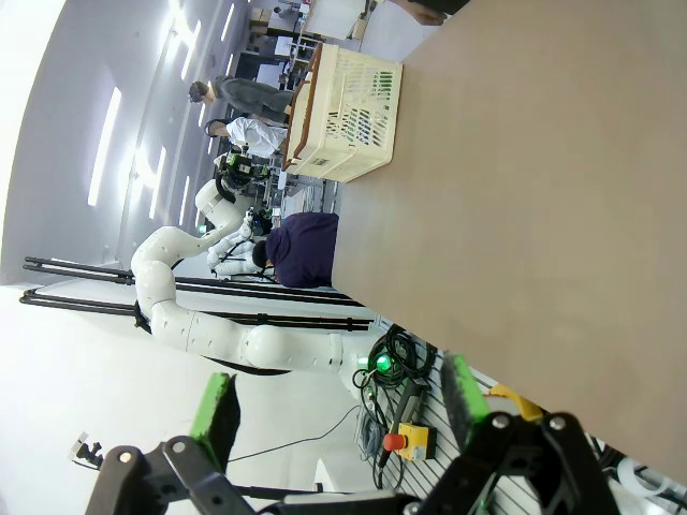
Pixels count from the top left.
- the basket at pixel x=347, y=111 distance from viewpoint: 790 millimetres
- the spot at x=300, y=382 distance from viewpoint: 1488 millimetres
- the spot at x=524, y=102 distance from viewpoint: 418 millimetres
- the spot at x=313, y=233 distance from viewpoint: 1942 millimetres
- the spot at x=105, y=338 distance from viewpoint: 1445 millimetres
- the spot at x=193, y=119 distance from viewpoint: 4300 millimetres
